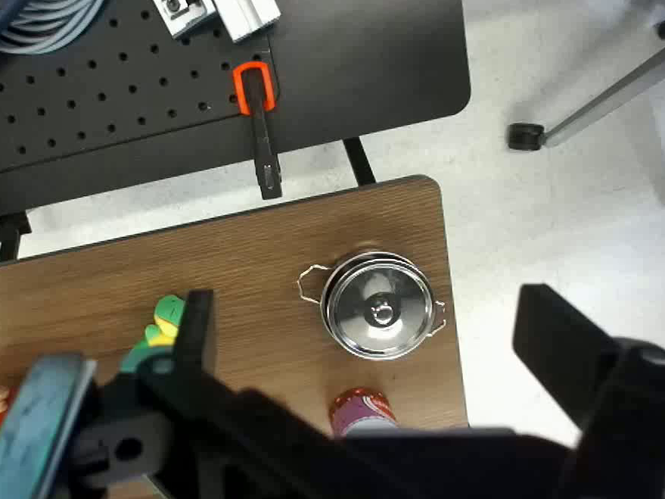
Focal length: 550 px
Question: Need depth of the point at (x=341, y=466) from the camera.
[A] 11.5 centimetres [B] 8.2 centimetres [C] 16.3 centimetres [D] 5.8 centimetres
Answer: [B] 8.2 centimetres

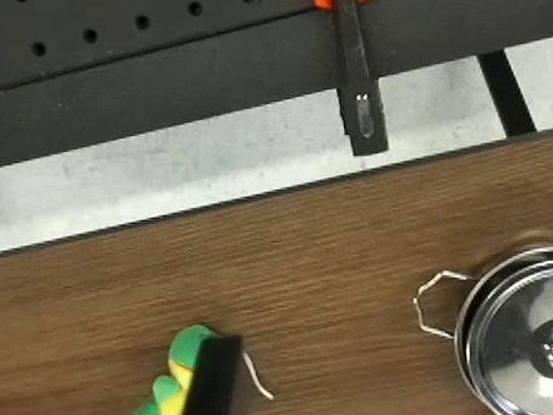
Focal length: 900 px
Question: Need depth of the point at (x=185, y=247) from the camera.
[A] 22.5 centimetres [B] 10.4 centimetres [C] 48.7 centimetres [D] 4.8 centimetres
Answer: [C] 48.7 centimetres

